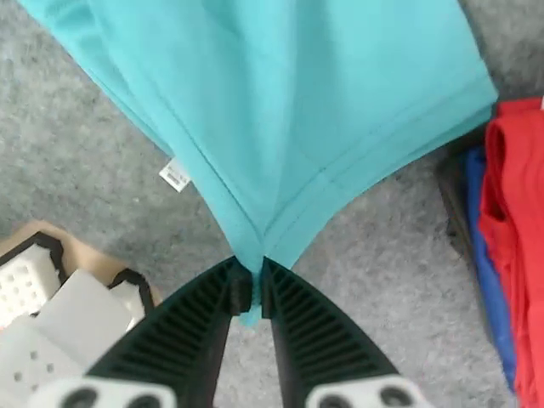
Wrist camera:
Is point x=298, y=84 nearer than 15 inches to the camera or not? Write 1 for yes and 0 for no.

1

Give me the depth of point x=496, y=96. No need to be exact.

7 inches

What is the distance between the camera and point x=237, y=368? No need to be exact.

10 inches

Is point x=401, y=101 more distant from the camera than 10 inches? Write 1 for yes and 0 for no.

0

please estimate depth for point x=230, y=389
No need to be exact.

11 inches

